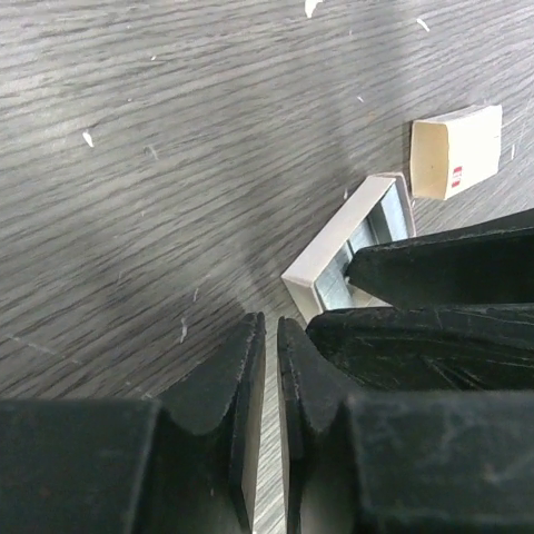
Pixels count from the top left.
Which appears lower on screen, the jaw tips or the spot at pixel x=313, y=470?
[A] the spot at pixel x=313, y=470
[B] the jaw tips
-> A
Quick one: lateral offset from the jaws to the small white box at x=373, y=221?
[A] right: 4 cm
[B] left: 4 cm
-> A
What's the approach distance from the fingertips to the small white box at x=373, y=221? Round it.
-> 4 cm.
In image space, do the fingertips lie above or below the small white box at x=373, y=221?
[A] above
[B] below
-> B
